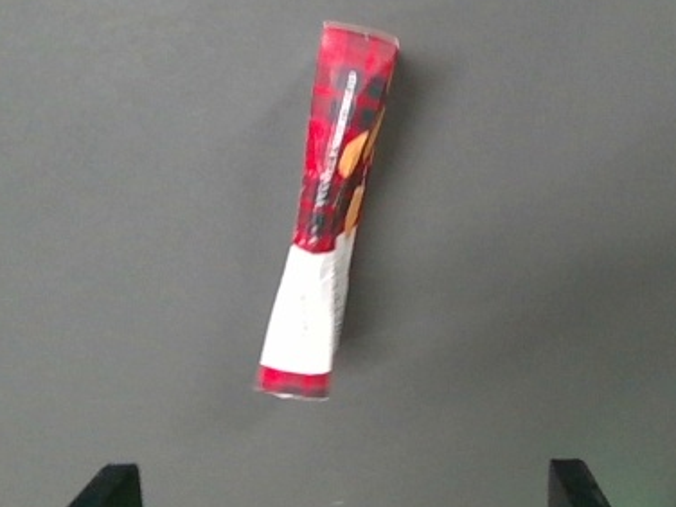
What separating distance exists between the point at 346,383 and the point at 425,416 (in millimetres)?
66

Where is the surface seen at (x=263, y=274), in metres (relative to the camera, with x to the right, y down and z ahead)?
(-0.052, 0.015, 0.504)

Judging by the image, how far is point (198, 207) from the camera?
19.42 inches

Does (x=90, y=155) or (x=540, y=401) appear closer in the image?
(x=90, y=155)

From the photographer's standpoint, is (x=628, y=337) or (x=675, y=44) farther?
(x=628, y=337)

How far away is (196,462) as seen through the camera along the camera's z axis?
541 mm

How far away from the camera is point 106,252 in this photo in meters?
0.503

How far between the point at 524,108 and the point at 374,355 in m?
0.206

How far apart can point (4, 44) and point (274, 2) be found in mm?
179

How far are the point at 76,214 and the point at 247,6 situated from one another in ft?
0.608

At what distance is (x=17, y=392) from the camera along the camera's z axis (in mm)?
531

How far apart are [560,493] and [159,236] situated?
1.312 feet

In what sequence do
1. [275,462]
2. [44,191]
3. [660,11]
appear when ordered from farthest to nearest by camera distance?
1. [275,462]
2. [44,191]
3. [660,11]

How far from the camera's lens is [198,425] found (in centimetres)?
53.3

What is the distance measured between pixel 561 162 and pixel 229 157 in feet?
0.757

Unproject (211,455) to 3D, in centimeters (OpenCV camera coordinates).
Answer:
(-9.5, 15.3, 53.9)

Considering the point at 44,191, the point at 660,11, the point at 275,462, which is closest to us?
the point at 660,11

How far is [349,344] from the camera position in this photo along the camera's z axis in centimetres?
51.4

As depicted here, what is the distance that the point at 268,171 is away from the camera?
1.593 feet

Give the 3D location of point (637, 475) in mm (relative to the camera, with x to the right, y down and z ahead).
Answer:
(236, 176, 534)

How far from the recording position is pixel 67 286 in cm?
51.0

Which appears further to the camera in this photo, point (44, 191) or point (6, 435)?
point (6, 435)

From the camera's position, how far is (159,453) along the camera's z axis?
1.771ft
